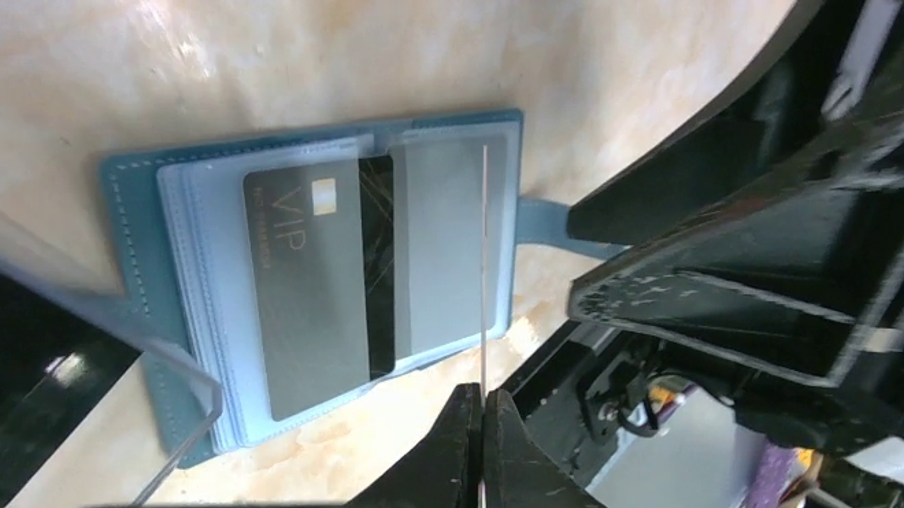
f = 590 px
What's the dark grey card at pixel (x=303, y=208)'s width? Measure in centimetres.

3.8

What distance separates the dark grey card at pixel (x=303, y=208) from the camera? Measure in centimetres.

18.3

